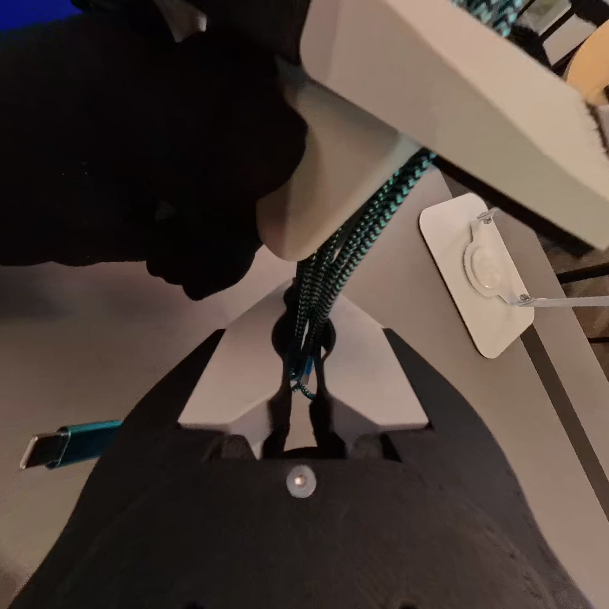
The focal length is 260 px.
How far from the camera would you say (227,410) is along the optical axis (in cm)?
6.6

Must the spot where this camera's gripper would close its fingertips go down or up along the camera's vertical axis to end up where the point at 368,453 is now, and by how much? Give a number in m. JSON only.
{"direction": "down", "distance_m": 0.048}

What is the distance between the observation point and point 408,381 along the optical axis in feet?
0.246

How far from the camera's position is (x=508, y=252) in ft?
1.362

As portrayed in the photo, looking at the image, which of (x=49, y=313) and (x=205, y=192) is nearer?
(x=205, y=192)

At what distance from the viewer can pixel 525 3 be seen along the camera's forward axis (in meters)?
1.259

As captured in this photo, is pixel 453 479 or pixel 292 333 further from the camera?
pixel 292 333

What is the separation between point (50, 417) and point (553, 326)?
647mm

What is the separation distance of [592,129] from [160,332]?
23.3cm

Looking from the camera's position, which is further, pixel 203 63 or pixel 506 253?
pixel 506 253

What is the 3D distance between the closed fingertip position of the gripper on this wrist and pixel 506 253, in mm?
421

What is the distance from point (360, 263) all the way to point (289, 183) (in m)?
0.240

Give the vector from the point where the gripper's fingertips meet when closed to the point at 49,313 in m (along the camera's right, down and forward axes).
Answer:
(-0.177, 0.021, 0.025)

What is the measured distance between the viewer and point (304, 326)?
104 mm

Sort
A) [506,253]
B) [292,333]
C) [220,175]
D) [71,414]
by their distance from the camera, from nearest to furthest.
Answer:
[220,175], [292,333], [71,414], [506,253]

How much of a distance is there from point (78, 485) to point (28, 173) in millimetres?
190

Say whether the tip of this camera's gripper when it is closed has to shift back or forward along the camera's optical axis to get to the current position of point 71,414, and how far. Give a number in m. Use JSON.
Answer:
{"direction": "forward", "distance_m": 0.019}

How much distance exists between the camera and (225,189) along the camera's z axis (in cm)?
6.5

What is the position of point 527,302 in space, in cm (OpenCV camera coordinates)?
(31.9, -0.3, 36.6)

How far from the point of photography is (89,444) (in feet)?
0.466

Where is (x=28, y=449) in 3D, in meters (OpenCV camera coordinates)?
(-0.133, 0.070, 0.123)

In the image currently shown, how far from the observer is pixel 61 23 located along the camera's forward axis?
69 mm

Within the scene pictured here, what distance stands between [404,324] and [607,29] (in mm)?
299

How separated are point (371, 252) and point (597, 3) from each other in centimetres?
187.9

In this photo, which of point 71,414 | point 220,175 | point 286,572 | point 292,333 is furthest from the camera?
point 71,414

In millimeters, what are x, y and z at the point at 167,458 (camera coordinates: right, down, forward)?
(-30, 34, 56)

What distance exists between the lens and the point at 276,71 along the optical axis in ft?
0.185
